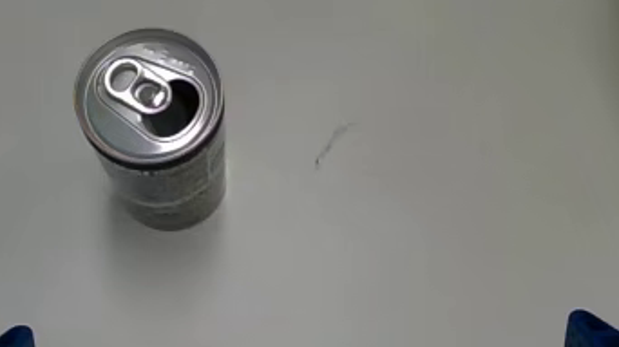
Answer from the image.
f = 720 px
[INFO] width across the can at (158,120): 0.05 m
[INFO] measured depth of the can at (158,120): 0.24 m
